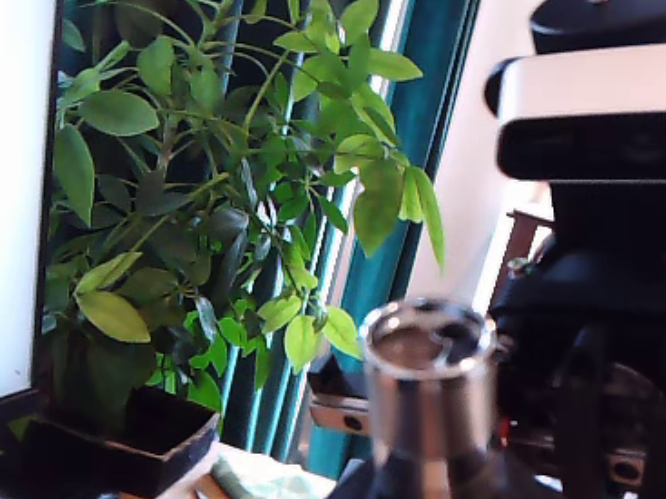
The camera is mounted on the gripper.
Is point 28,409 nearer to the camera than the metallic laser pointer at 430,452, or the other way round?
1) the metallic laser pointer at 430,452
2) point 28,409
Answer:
1)
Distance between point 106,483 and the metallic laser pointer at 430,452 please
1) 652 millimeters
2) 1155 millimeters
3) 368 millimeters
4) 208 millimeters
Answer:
1)
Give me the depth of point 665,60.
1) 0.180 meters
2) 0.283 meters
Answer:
1)
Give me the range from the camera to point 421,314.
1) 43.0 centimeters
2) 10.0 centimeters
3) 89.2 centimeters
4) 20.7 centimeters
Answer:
2)
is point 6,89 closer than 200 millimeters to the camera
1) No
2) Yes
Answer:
1)
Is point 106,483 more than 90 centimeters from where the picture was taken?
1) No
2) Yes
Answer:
1)
